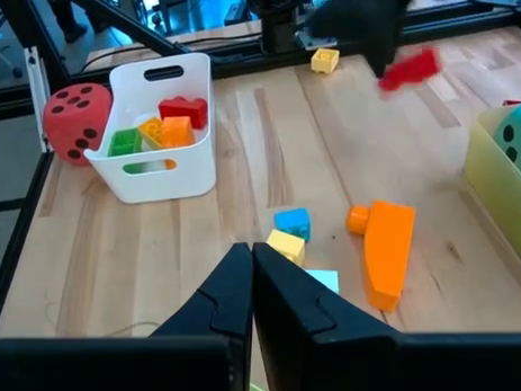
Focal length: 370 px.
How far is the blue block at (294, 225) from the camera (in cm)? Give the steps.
Actual span ≈ 3.3 cm
Edges: (275, 225), (310, 225)
Span in the image = 310 - 275 = 35 px
Depth = focal length · actual span / span in the image = 370 · 3.3 / 35 = 34.9 cm
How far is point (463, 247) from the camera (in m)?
0.338
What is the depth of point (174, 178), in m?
0.407
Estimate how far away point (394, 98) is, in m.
0.492
